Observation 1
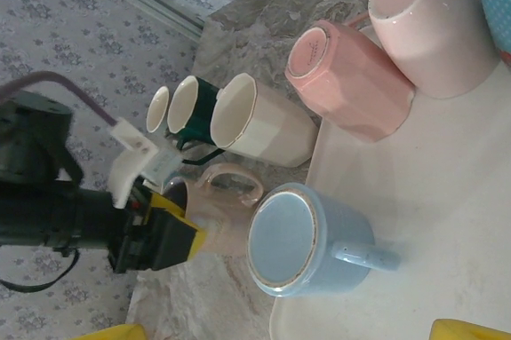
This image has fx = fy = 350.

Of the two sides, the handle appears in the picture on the right.
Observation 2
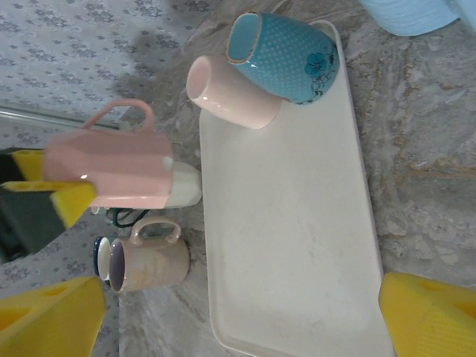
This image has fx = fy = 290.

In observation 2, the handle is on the left.
